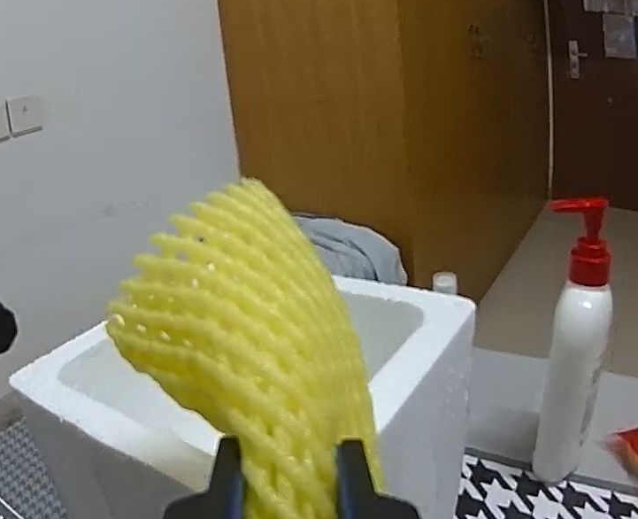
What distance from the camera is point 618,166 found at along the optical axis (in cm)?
322.0

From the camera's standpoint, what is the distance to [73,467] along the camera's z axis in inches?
8.34

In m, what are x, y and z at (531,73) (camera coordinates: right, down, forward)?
(1.183, -1.056, 2.743)

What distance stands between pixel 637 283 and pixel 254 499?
262.6cm

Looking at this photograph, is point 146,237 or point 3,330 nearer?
point 3,330

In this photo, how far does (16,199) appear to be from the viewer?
42.27 inches

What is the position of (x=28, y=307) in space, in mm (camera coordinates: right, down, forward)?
(-675, 101, 1133)

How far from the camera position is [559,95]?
10.762 feet

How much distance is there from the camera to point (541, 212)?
328.2 centimetres

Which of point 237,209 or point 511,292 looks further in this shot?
point 511,292

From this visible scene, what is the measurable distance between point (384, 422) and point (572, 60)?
3.666m

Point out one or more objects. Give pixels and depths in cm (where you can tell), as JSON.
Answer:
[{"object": "white foam box", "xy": [430, 349], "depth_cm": 22.8}, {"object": "white pump bottle", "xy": [576, 367], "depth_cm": 30.3}, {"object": "yellow foam fruit net", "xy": [262, 358]}]

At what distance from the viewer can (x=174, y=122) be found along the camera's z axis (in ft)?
4.767

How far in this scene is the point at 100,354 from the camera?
261mm

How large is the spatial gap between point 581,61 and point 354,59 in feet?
8.296

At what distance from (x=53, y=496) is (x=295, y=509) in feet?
1.165

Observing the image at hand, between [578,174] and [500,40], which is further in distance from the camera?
[578,174]

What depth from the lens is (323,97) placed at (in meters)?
1.459
